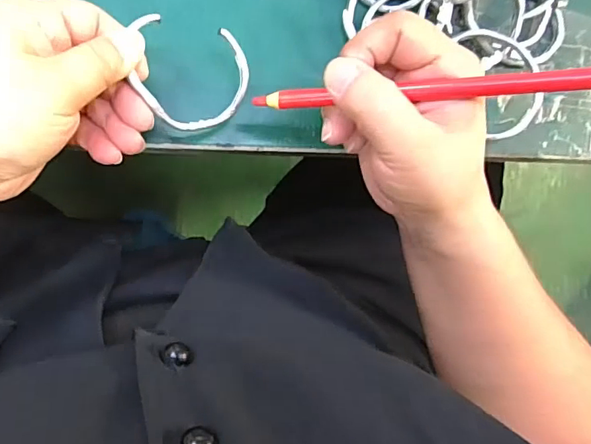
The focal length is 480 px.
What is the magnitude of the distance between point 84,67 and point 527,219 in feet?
3.759

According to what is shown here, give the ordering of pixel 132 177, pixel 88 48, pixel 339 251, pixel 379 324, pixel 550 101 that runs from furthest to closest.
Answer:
1. pixel 132 177
2. pixel 339 251
3. pixel 379 324
4. pixel 550 101
5. pixel 88 48

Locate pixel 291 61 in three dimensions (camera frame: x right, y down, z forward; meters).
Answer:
(-0.004, -0.094, 0.276)

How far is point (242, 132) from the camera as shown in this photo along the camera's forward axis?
27.3 centimetres

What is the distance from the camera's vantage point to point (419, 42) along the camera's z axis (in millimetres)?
212

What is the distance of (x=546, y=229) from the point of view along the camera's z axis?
3.827 feet

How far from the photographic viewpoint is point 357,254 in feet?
1.445

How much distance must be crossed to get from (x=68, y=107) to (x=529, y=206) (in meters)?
1.145

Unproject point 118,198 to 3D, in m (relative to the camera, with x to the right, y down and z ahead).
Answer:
(-0.324, -0.043, 0.829)

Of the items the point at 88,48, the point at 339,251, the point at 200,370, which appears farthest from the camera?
the point at 339,251

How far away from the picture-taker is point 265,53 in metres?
0.274

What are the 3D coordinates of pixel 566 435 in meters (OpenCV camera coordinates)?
(0.142, 0.113, 0.277)

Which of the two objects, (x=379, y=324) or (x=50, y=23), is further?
(x=379, y=324)

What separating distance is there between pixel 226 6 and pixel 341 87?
107 millimetres

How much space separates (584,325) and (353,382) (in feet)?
3.843

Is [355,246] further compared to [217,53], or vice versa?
[355,246]

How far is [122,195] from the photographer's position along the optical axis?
833mm

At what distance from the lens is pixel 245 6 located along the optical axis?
10.72 inches

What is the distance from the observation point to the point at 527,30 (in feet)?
1.041

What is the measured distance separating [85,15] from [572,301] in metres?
1.233

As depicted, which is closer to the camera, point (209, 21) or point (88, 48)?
point (88, 48)

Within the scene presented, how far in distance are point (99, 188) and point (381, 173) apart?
70.2cm

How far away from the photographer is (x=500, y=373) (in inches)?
10.85
